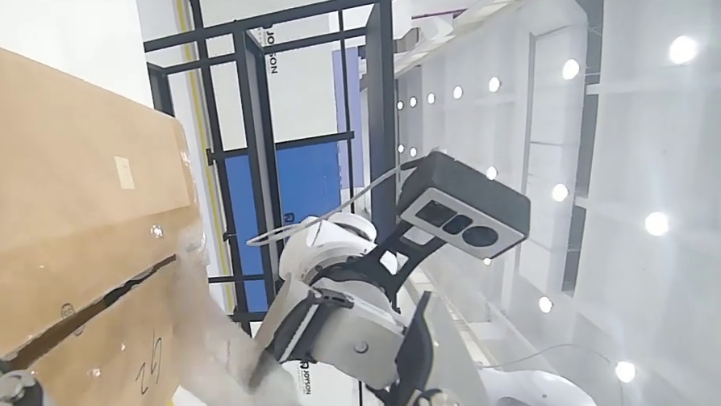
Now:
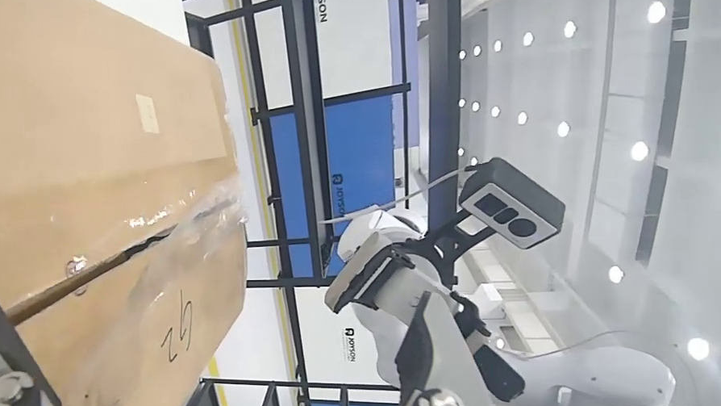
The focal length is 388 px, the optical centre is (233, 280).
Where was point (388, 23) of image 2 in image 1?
[332, 75]
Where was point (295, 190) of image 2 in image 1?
[249, 227]
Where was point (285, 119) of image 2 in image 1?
[239, 160]
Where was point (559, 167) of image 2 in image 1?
hidden
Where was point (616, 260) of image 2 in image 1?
[545, 291]
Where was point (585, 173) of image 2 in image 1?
hidden
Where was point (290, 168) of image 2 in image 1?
[245, 206]
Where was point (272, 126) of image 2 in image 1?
[227, 166]
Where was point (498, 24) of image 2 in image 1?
[430, 79]
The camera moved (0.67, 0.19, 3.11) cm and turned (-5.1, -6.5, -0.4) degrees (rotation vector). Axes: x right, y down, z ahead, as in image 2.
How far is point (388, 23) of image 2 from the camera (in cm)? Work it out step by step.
In image 1: (332, 75)
Lens distortion: too large to triangulate
Depth by eye: about 249.7 cm
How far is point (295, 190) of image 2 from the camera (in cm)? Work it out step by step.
In image 1: (249, 227)
Lens distortion: small
Without the rotation = (249, 227) rotated by (5.1, 6.5, 0.4) degrees = (295, 191)
Parallax in y = 191 - 190 = 1 px, too small to triangulate
Depth by eye: about 318.7 cm
